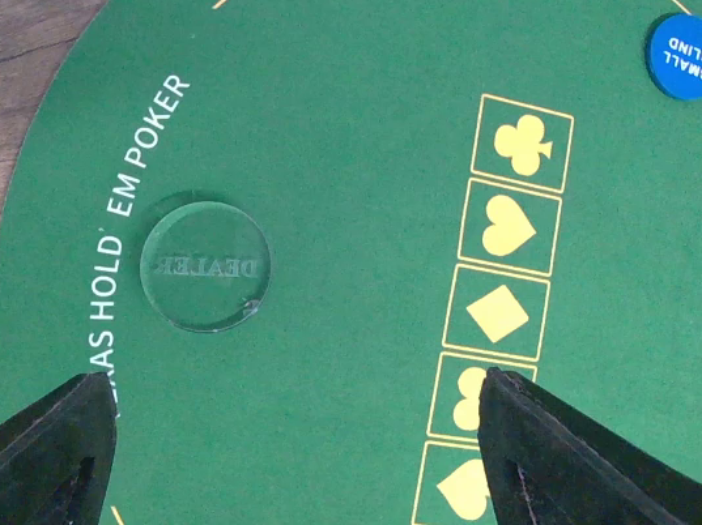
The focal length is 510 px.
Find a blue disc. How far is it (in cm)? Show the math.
Location: (676, 54)
Edge pixels: (677, 15), (677, 97)
Apparent size = 97 - 15 = 82 px
Physical size ≈ 4.8 cm
Distance from the camera = focal length * physical size / apparent size = 510 * 4.8 / 82 = 29.9 cm
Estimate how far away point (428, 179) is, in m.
0.262
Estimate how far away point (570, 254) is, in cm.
27.4
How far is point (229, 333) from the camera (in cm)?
24.2
